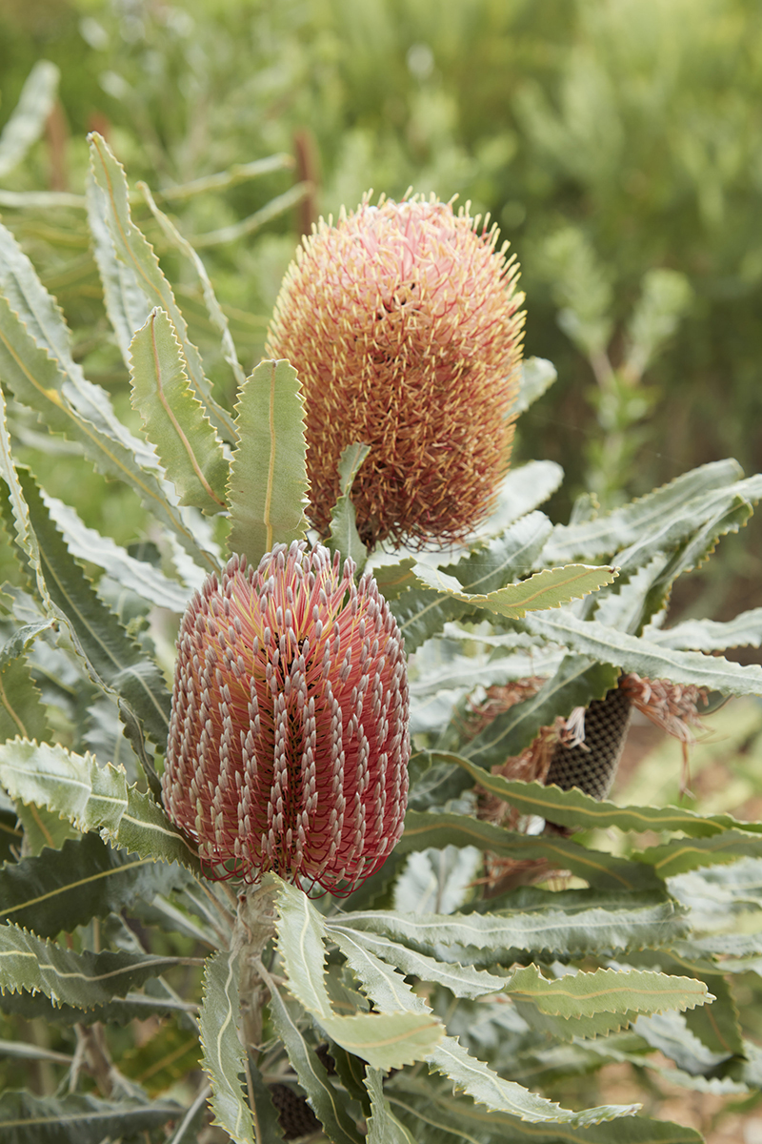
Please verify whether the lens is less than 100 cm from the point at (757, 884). Yes
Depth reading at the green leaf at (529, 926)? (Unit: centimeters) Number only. 46
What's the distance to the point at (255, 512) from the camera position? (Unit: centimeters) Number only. 42
